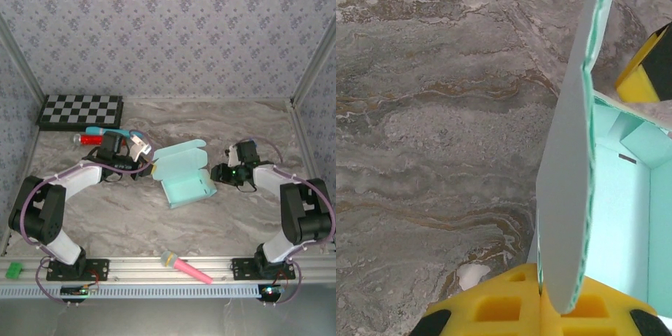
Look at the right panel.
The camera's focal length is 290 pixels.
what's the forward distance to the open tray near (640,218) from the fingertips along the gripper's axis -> about 13.7 centimetres
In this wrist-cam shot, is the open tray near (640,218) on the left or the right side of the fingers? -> right
